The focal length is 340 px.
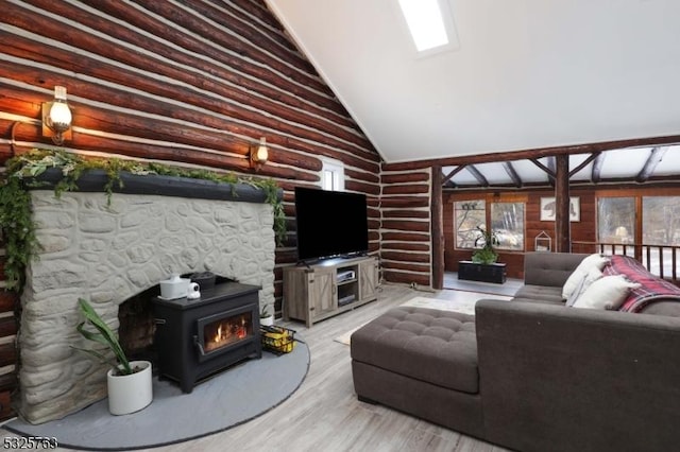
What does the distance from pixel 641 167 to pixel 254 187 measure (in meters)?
7.71

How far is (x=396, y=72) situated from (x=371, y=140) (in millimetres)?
1789

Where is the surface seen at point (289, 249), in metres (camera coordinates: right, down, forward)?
(-0.71, 0.33, 4.73)

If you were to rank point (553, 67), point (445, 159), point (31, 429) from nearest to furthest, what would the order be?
point (31, 429) → point (553, 67) → point (445, 159)

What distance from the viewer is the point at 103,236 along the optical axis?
100 inches

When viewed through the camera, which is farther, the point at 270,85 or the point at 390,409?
the point at 270,85

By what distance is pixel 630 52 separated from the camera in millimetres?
3639

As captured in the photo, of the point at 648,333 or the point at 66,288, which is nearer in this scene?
the point at 648,333

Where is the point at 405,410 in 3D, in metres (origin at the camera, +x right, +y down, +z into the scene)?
(0.45, 1.26, 2.31)

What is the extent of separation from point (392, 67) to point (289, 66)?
148 centimetres

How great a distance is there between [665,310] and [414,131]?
452cm

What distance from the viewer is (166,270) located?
2.91 metres

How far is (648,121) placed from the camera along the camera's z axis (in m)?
4.46

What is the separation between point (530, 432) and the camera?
1.87 metres

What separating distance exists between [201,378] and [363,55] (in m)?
4.28

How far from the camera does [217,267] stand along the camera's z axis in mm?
3322

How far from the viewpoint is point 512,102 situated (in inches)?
183

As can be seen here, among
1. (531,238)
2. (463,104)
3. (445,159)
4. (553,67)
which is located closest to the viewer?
(553,67)

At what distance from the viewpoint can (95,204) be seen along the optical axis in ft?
8.21

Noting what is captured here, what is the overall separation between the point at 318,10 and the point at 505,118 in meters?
3.03

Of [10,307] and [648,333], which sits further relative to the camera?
[10,307]

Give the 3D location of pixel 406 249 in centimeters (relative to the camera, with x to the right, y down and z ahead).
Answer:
(131, 47, 667)

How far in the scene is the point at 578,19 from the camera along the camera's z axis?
347 cm
